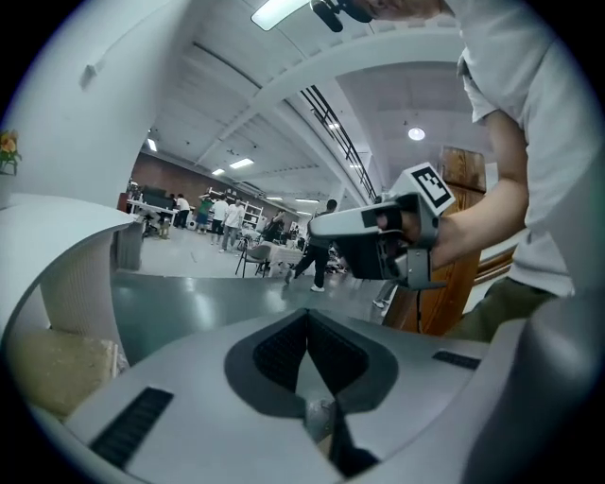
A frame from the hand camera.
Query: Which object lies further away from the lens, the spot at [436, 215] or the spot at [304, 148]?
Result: the spot at [304, 148]
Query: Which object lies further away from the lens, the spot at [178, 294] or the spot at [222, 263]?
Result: the spot at [222, 263]
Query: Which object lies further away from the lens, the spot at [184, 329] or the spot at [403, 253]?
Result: the spot at [184, 329]
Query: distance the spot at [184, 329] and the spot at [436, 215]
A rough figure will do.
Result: 1206 mm
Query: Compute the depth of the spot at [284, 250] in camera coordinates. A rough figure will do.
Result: 2863 mm
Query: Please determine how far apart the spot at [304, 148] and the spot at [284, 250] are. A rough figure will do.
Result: 2004 mm
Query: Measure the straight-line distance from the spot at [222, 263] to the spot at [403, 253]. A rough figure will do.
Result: 3446 mm
